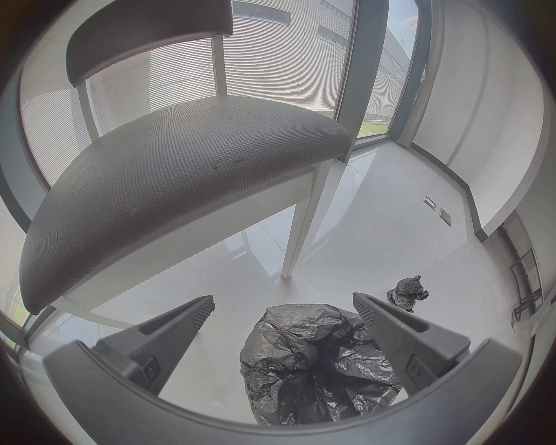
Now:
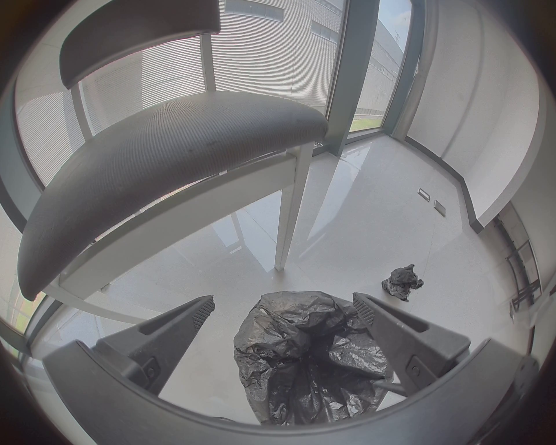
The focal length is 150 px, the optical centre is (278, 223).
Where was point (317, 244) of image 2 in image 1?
[323, 252]
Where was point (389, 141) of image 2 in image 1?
[395, 147]
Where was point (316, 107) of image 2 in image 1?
[323, 112]
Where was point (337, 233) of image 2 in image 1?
[343, 241]
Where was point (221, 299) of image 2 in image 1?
[224, 304]
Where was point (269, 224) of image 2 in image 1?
[275, 230]
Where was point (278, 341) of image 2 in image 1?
[286, 355]
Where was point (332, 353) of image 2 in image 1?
[338, 364]
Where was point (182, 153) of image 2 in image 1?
[205, 171]
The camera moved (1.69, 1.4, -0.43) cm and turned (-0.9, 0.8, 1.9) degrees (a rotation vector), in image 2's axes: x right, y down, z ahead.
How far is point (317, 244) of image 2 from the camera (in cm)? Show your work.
In image 1: (323, 252)
Lens distortion: small
Without the rotation = (323, 252) rotated by (0.9, -0.8, -1.9) degrees = (321, 248)
Disparity in x = 321 - 317 = 4 px, too small to triangulate
Estimated depth: about 55.4 cm
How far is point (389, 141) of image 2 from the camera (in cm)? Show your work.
In image 1: (395, 147)
Lens distortion: too large to triangulate
Estimated depth: about 147.7 cm
